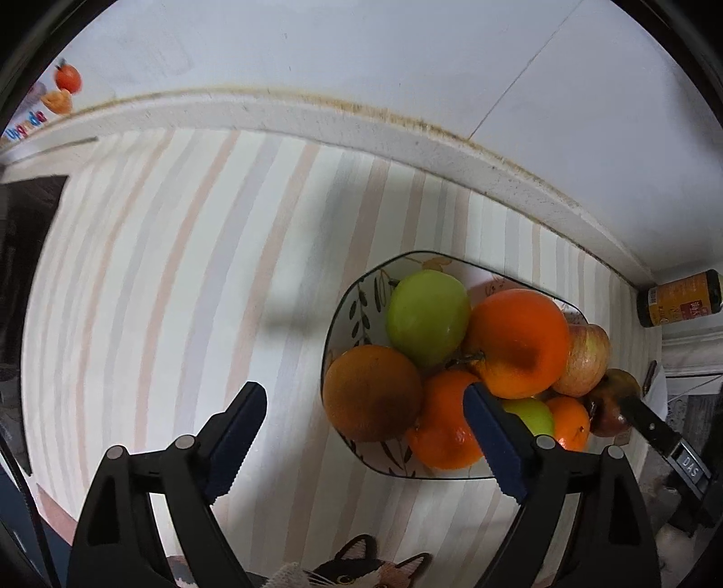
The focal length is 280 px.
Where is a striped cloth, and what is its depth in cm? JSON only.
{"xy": [199, 260], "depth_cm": 17.8}
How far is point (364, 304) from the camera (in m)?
0.175
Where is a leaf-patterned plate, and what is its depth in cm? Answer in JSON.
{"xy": [360, 317], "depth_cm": 17.5}
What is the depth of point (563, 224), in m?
0.232
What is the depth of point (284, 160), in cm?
20.2
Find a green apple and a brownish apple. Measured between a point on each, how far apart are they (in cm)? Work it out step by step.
Green apple: at (428, 317), depth ≈ 14.3 cm
Brownish apple: at (588, 358), depth ≈ 15.7 cm
Gap across the image ≈ 14.3 cm
Depth gap = 15.7 - 14.3 = 1.4 cm
Total distance = sqrt(gap across the image^2 + depth gap^2) = sqrt(14.3^2 + 1.4^2) = 14.4 cm
